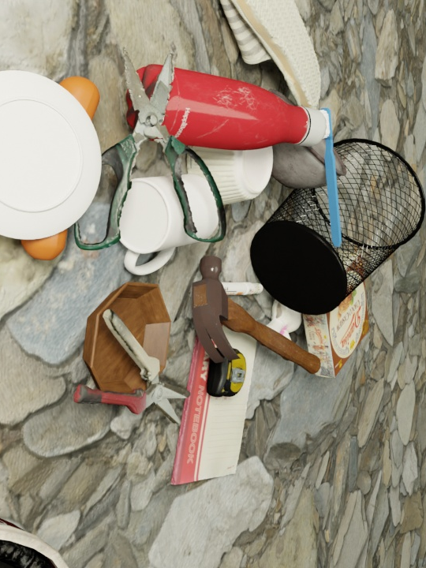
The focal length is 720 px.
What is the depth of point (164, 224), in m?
0.71
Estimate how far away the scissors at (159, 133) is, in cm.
67.2
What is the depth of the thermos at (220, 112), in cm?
76.7
